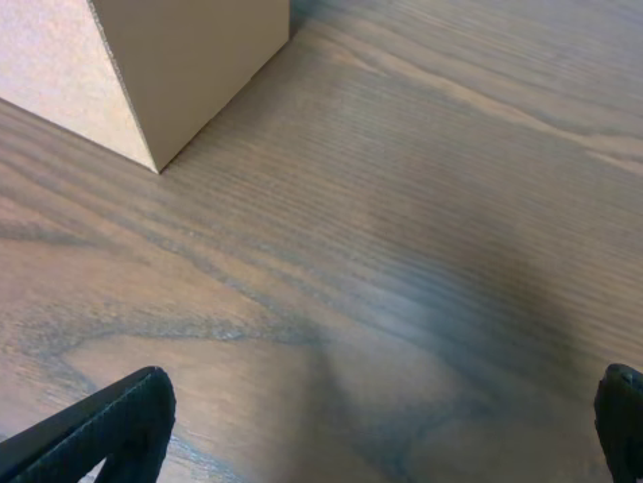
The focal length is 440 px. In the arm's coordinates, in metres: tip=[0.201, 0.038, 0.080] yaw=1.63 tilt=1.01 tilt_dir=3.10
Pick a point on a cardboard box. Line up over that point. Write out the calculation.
Cardboard box: pixel (124, 68)
Spot straight below the gripper: (341, 456)
Gap right in the picture ≈ -0.100 m
Gap up in the picture ≈ 0.129 m
Picture right, in the arm's axes = (cos(yaw), sin(yaw)) = (cos(1.63), sin(1.63)) = (-0.059, 0.998)
Picture up, in the arm's axes = (-sin(yaw), cos(yaw)) = (-0.998, -0.059)
Move = gap right × picture right + gap up × picture up = -0.100 × (-0.059, 0.998) + 0.129 × (-0.998, -0.059) = (-0.123, -0.107) m
Target = tip + move = (0.201, 0.038) + (-0.123, -0.107) = (0.078, -0.069) m
Distance to move = √((-0.123)² + (-0.107)²) = 0.163 m
Lined up to begin with (within 0.02 m)? 0.163 ≥ 0.02, so no
